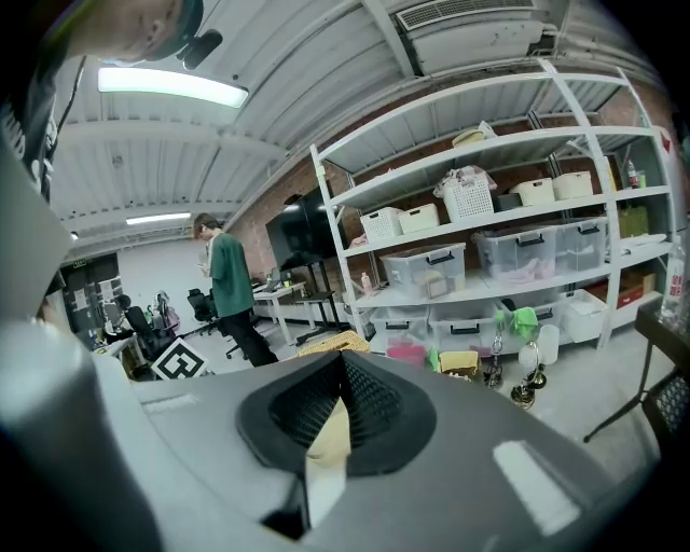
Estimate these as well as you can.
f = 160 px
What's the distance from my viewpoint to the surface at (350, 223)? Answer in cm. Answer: Roughly 179.5 centimetres from the viewpoint.
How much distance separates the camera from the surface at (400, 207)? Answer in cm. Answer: Roughly 147.3 centimetres from the viewpoint.
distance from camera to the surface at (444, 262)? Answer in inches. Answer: 33.2 inches from the camera.
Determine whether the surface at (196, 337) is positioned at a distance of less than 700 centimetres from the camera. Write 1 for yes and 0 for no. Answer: 1
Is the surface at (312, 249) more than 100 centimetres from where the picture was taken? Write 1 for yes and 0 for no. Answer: 1
